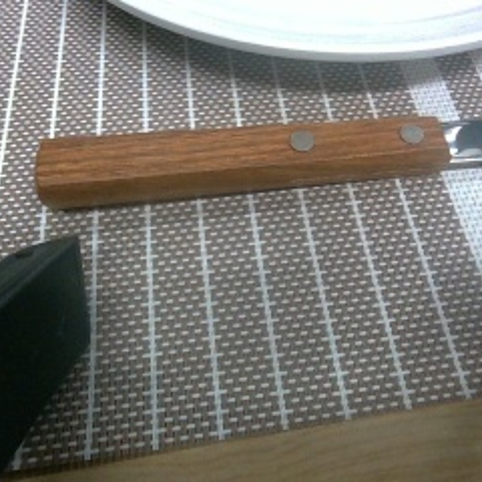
true length of the wooden handle at column 175, row 165 (cm):
9.7
width (the wooden handle at column 175, row 165) (cm):
1.5
depth of the wooden handle at column 175, row 165 (cm):
10.1
